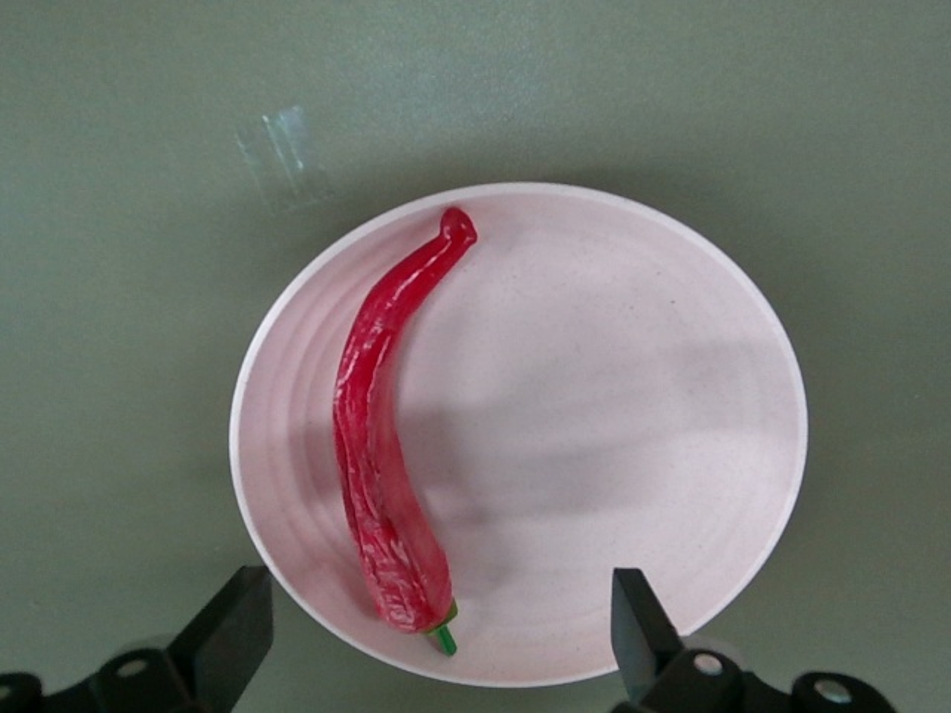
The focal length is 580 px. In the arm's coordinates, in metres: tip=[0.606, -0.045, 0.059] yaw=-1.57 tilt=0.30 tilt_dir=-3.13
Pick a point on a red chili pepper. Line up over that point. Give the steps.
Red chili pepper: at (404, 563)
Going straight down, the gripper lands at: (452, 465)
Gap right in the picture ≈ -0.017 m
Gap up in the picture ≈ -0.023 m
Picture right, in the arm's axes = (cos(yaw), sin(yaw)) = (cos(-1.57), sin(-1.57)) = (0.001, -1.000)
Picture up, in the arm's axes = (-sin(yaw), cos(yaw)) = (1.000, 0.001)
Move = gap right * picture right + gap up * picture up = -0.017 * (0.001, -1.000) + (-0.023) * (1.000, 0.001) = (-0.023, 0.017) m
New position = tip + move = (0.606, -0.045) + (-0.023, 0.017) = (0.583, -0.028) m
Length of the move = sqrt((-0.023)^2 + 0.017^2) = 0.029 m
Already lined up (within 0.02 m)? 0.029 >= 0.02, so no
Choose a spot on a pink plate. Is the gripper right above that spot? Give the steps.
Pink plate: at (602, 400)
Going straight down, the gripper lands at: (452, 465)
Gap right in the picture ≈ 0.055 m
Gap up in the picture ≈ 0.026 m
Picture right, in the arm's axes = (cos(yaw), sin(yaw)) = (cos(-1.57), sin(-1.57)) = (0.001, -1.000)
Picture up, in the arm's axes = (-sin(yaw), cos(yaw)) = (1.000, 0.001)
Move = gap right * picture right + gap up * picture up = 0.055 * (0.001, -1.000) + 0.026 * (1.000, 0.001) = (0.026, -0.055) m
New position = tip + move = (0.606, -0.045) + (0.026, -0.055) = (0.632, -0.100) m
Length of the move = sqrt(0.026^2 + (-0.055)^2) = 0.061 m
Lined up (within 0.02 m)? 0.061 >= 0.02, so no
